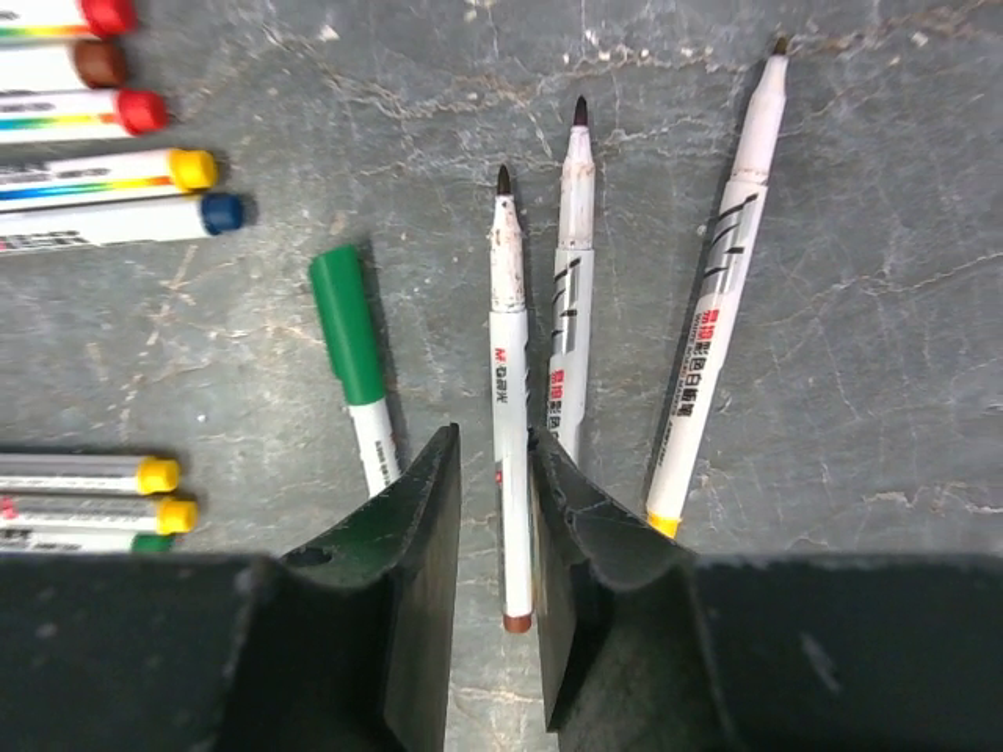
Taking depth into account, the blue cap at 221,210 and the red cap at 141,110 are 28mm apart.
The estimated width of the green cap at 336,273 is 13mm.
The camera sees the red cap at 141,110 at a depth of 144mm.
